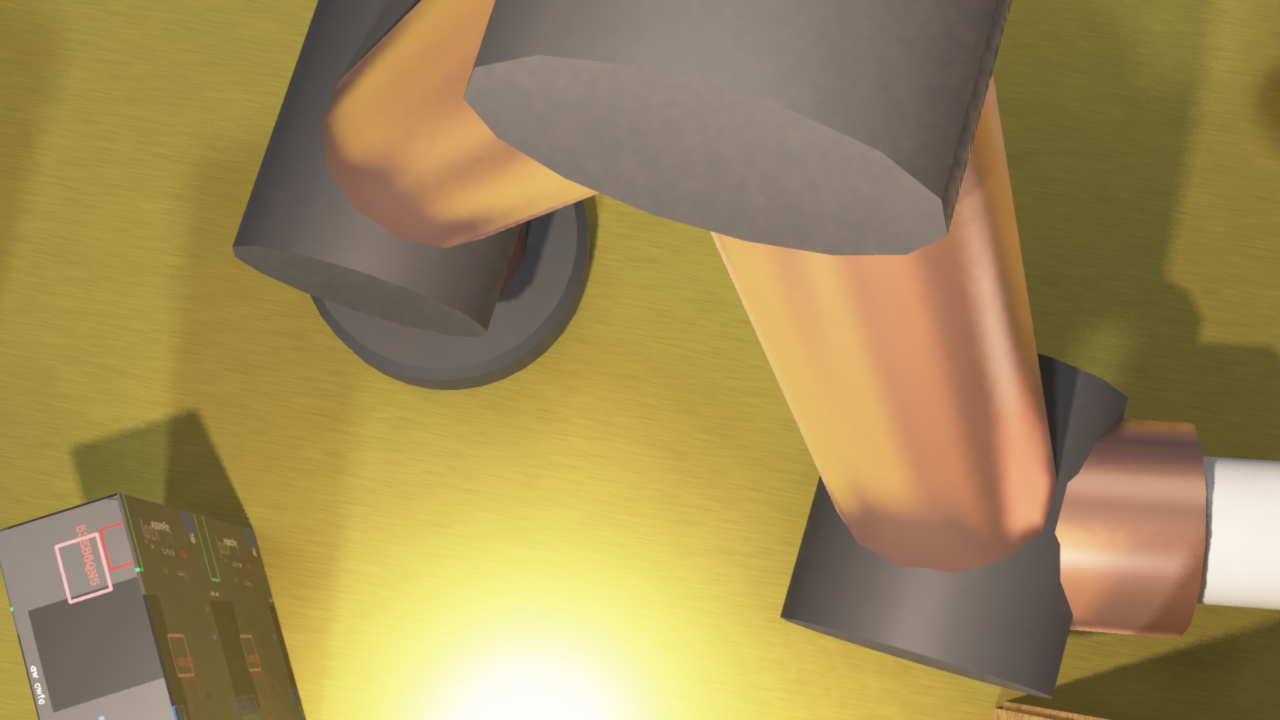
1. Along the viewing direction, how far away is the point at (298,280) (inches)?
21.9in
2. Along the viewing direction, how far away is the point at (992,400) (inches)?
15.8in
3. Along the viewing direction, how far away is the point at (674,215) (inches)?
12.8in
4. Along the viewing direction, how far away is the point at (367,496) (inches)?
26.4in
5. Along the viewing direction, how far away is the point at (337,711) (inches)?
25.8in
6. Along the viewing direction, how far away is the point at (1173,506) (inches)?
19.0in
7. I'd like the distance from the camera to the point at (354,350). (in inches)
25.5in
